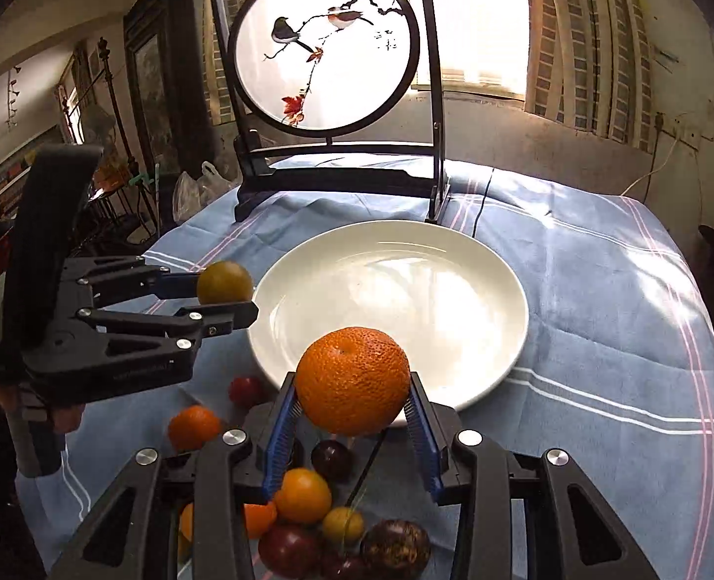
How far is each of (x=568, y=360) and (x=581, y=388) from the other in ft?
0.10

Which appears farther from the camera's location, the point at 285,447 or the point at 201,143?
the point at 201,143

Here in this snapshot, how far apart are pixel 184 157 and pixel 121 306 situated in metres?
1.30

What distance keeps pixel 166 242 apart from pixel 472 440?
22.32 inches

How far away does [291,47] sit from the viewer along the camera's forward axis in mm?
337

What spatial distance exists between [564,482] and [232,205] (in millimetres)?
623

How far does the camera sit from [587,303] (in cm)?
26.8

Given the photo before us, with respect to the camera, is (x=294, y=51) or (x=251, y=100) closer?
(x=294, y=51)

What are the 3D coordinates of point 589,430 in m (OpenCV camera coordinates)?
(0.186, 0.109, 0.169)

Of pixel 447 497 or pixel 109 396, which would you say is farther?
pixel 109 396

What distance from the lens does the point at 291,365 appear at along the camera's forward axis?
0.25m

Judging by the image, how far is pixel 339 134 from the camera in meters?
0.42

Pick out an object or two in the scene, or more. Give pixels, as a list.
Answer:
- round screen (385,40)

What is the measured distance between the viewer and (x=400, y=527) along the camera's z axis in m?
0.14

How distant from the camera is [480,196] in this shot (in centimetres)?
47.2

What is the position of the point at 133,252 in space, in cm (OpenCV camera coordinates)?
(-178.3, -32.2, 193.8)

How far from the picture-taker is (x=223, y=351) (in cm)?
27.4

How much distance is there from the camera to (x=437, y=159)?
37.8 centimetres
